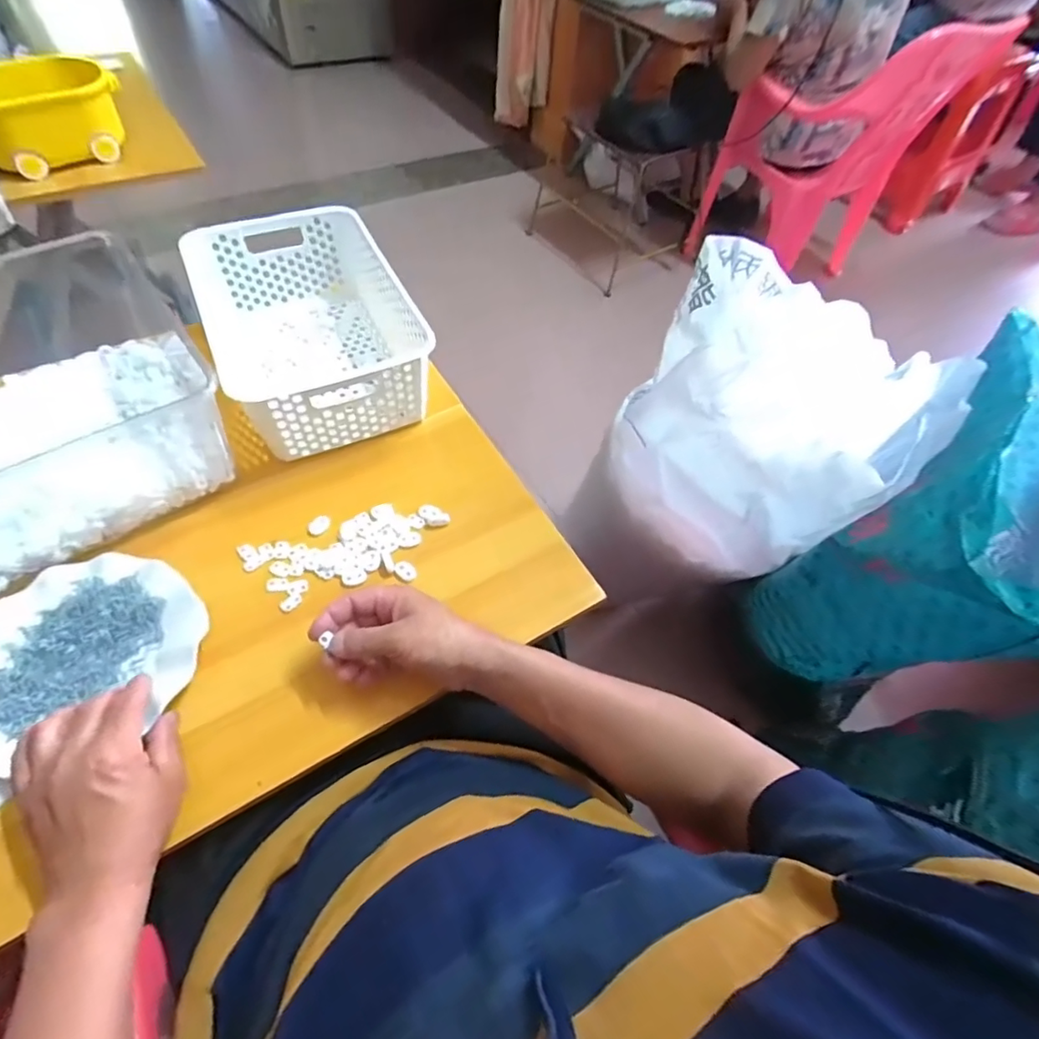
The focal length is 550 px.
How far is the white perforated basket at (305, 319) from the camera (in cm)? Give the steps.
Edges: (283, 213), (353, 443)
True size: about 28.1 cm
Size in the image = sqrt((353 - 283)^2 + (443 - 213)^2) = 240 px
Depth = focal length * true size / size in the image = 550 * 28.1 / 240 = 64.4 cm
